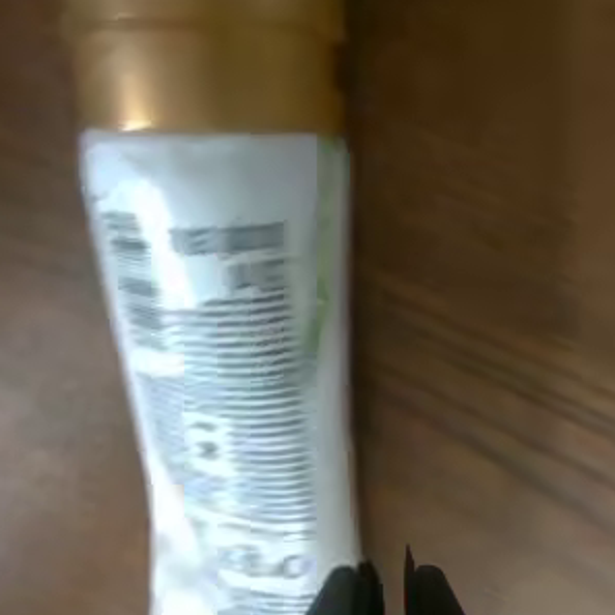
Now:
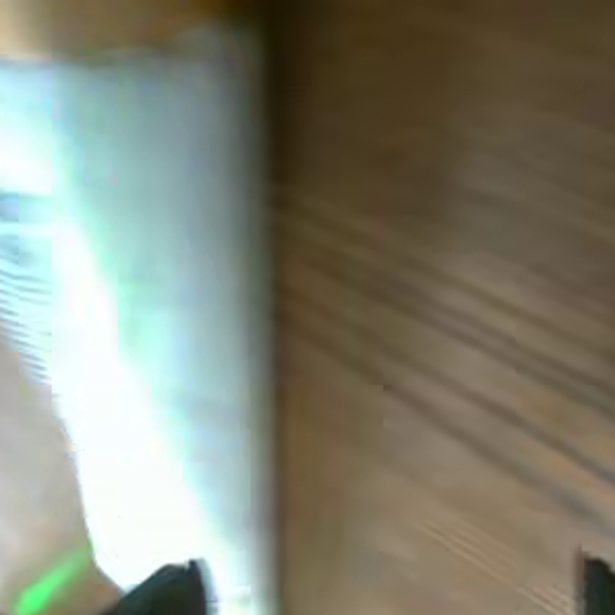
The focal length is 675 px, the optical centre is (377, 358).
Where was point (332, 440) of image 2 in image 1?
[424, 506]
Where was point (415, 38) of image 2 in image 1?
[577, 213]
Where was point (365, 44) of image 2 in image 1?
[537, 211]
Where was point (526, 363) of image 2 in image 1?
out of view
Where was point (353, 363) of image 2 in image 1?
[464, 439]
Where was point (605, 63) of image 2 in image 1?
out of view
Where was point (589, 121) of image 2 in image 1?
out of view
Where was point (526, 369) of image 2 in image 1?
out of view
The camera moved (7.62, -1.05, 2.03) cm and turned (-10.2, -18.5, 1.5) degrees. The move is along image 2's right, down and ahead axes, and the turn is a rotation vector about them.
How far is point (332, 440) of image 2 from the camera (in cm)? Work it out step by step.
Same point in image 1: (424, 506)
Lens distortion: small
Without the rotation = (424, 506) rotated by (10.2, 18.5, -1.5) degrees = (656, 385)
Parallax in x = 656 − 332 = 324 px
Pixels from centre = 656 − 377 = 279 px
Depth = (focal length × move right − pixels from centre × move ahead) ÷ parallax = (675 × 7.62 − 279 × 2.03) ÷ 324 = (5143.5 − 566.37) ÷ 324 = 4577.13 ÷ 324 = 14.1 cm
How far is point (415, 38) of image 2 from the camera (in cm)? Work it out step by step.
Same point in image 1: (577, 213)
Lens distortion: small
Without the rotation = (577, 213) rotated by (10.2, 18.5, -1.5) degrees = (867, 31)
Parallax in x = 867 − 415 = 452 px
Pixels from centre = 867 − 377 = 490 px
Depth = (focal length × move right − pixels from centre × move ahead) ÷ parallax = (675 × 7.62 − 490 × 2.03) ÷ 452 = (5143.5 − 994.7) ÷ 452 = 4148.8 ÷ 452 = 9.2 cm
